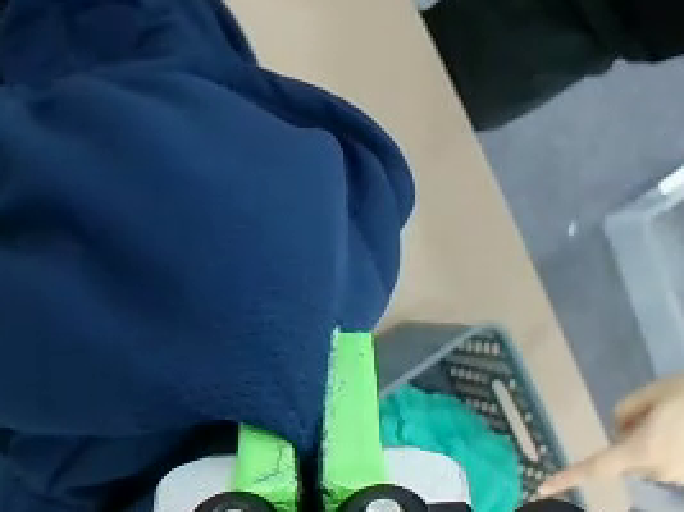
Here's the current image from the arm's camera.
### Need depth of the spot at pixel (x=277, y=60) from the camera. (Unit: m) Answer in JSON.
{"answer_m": 0.749}

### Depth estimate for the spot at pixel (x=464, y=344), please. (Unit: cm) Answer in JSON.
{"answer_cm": 75.6}

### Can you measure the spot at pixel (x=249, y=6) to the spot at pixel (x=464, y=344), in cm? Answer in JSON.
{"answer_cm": 32.6}

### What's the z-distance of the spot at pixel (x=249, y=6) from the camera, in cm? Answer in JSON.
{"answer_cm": 73.6}

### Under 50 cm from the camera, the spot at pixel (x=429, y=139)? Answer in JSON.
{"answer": false}

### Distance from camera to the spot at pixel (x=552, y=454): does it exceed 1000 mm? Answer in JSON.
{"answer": false}

